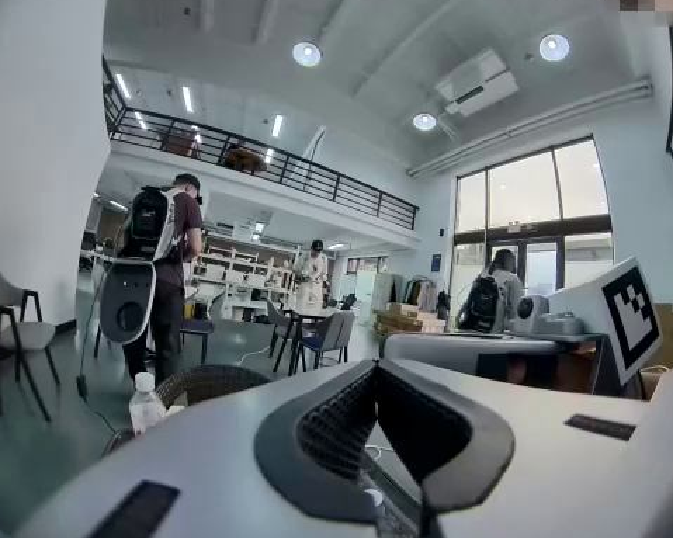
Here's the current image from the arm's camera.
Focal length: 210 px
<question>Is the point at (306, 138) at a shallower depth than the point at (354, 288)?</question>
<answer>yep</answer>
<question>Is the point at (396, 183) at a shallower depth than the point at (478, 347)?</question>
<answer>nope</answer>
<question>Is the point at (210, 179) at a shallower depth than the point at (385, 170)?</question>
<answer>yep</answer>
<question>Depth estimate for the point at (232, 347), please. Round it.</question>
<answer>approximately 9 feet</answer>
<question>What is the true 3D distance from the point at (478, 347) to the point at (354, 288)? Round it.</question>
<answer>approximately 23 feet</answer>
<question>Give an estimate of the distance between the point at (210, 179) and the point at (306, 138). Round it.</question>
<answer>approximately 10 feet</answer>
